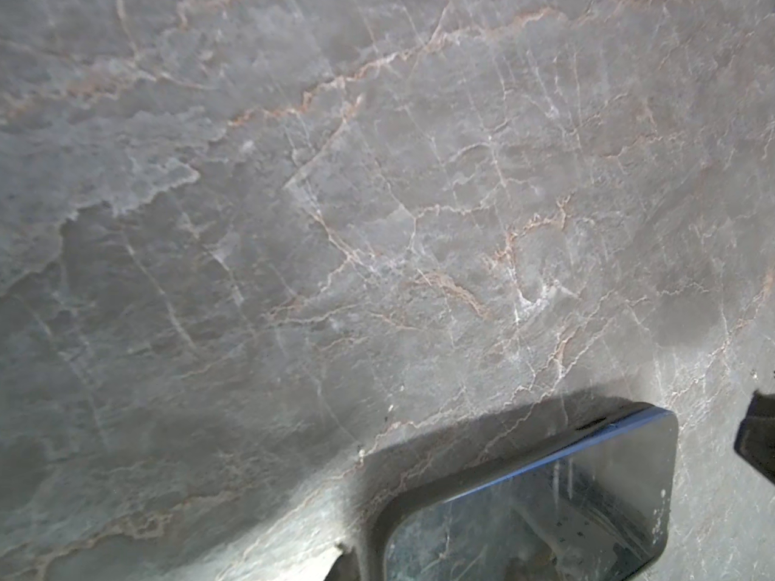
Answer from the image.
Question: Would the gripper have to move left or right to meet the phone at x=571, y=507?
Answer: My answer: right.

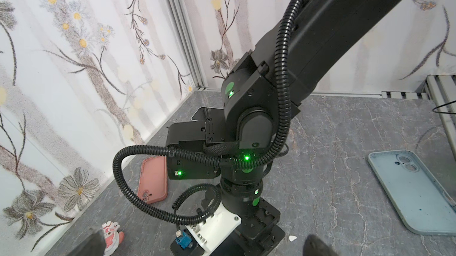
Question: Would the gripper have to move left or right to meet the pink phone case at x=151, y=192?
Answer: My answer: left.

